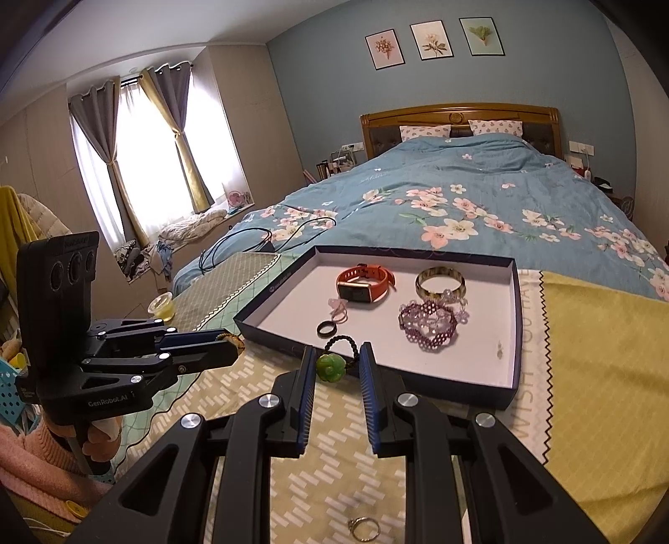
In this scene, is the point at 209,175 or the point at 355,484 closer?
the point at 355,484

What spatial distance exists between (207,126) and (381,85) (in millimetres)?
1827

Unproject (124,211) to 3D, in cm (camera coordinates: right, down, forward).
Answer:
(-188.4, -70.2, 163.0)

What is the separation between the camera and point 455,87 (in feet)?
4.863

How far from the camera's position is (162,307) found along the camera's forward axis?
0.380m

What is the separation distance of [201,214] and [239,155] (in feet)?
2.288

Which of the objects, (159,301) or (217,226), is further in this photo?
(217,226)

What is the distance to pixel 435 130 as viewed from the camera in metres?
1.664

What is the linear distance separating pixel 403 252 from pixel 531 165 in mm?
1517

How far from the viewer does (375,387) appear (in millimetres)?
89

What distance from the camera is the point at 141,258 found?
5.523ft

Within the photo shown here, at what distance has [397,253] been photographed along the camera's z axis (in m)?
0.346

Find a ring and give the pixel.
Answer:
(365,527)

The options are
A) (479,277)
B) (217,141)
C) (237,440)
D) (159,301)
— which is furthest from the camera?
(217,141)

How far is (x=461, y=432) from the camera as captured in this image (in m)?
0.065

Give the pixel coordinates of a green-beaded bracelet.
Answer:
(334, 362)

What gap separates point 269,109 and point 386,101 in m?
1.316

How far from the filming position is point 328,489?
144 mm

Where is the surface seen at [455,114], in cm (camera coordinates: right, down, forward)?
(99.1, -145.4, 158.7)
